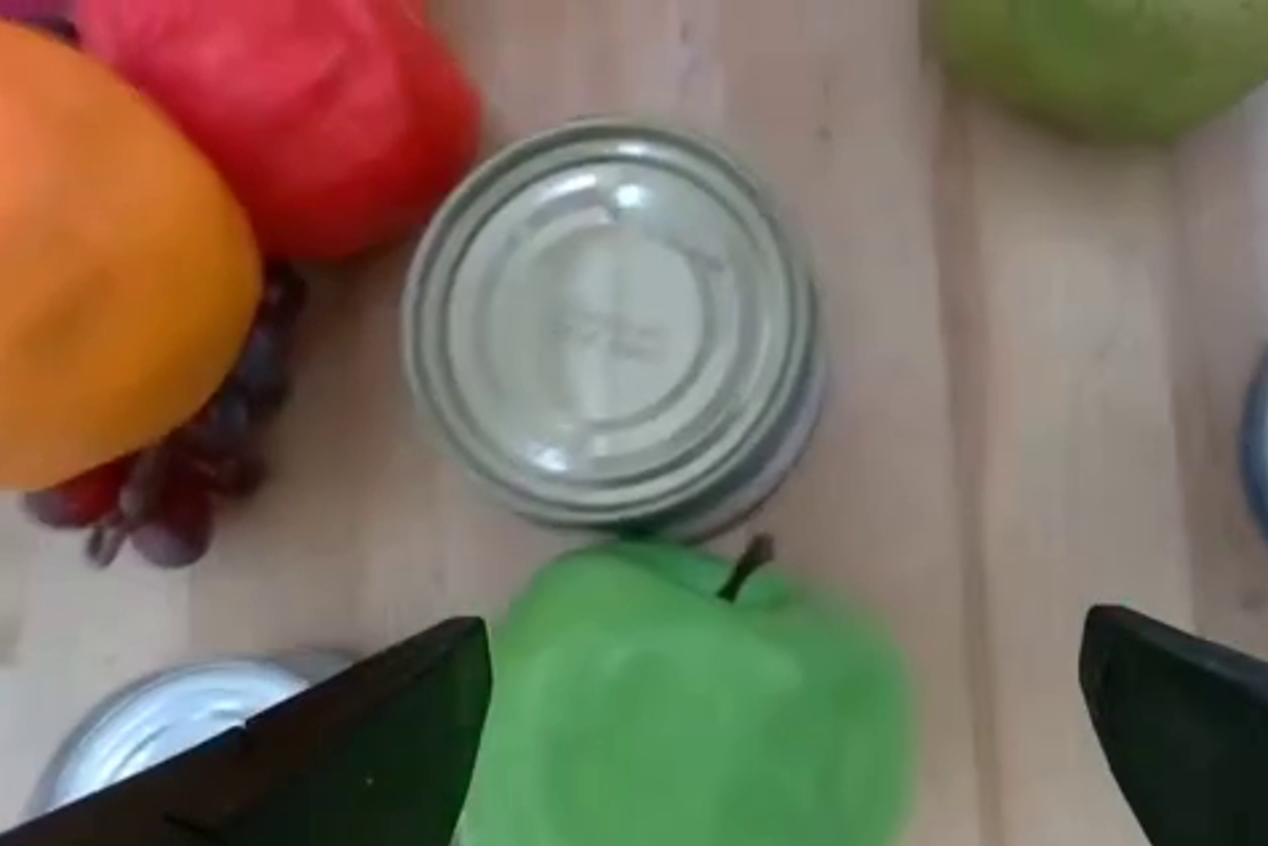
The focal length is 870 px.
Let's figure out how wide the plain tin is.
80 millimetres or so.

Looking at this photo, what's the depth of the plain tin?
Estimated at 161 millimetres.

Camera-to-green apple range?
I'd say 134 millimetres.

